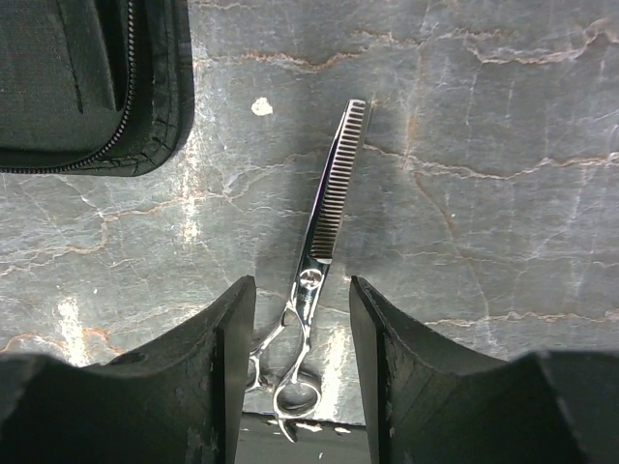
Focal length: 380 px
Q: How far does the arm still need to advance before the fingertips are even with the scissors in centimetres?
A: 1.8 centimeters
Q: How far apart sideways are the gripper tips and the scissors, and in what direction in centimetres?
A: right by 0.9 centimeters
